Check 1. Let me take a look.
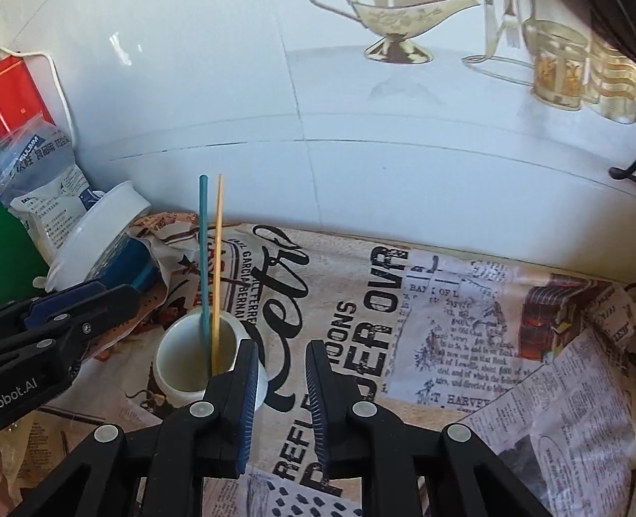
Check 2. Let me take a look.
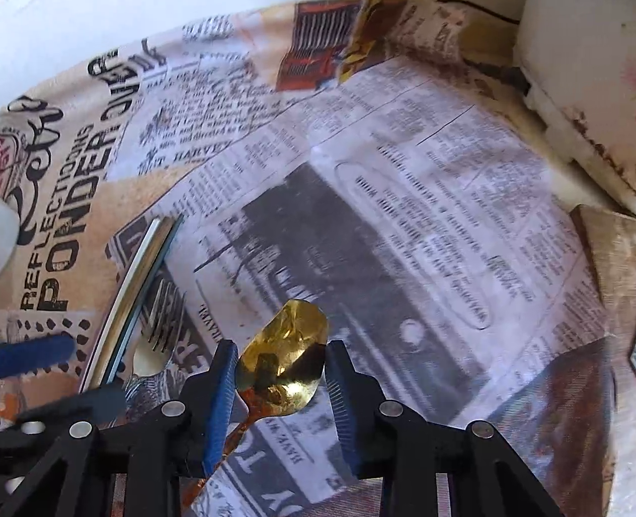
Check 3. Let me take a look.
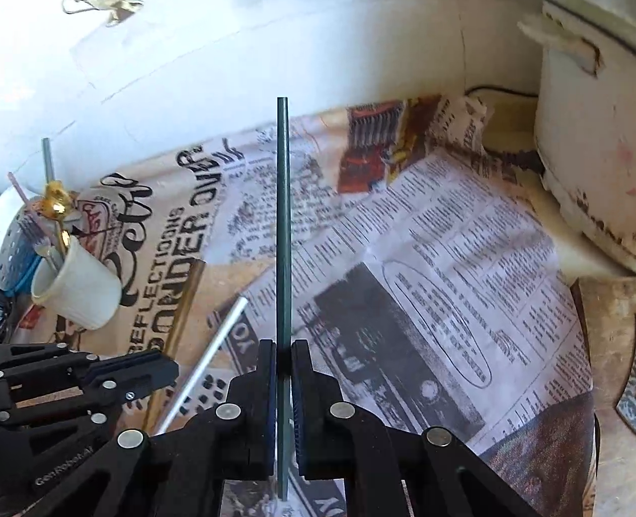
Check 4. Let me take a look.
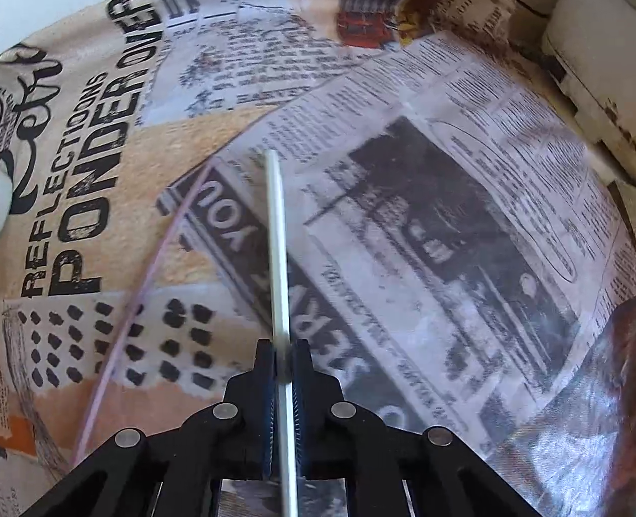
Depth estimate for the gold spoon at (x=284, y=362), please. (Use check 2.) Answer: 4.5 in or so.
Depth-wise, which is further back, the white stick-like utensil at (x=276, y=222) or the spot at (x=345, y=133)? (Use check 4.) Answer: I think the spot at (x=345, y=133).
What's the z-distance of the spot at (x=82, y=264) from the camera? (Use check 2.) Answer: It's roughly 7.1 in from the lens.
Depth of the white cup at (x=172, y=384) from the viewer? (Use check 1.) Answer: Around 9.4 in.
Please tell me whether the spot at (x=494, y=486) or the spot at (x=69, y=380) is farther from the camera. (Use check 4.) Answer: The spot at (x=69, y=380) is further.
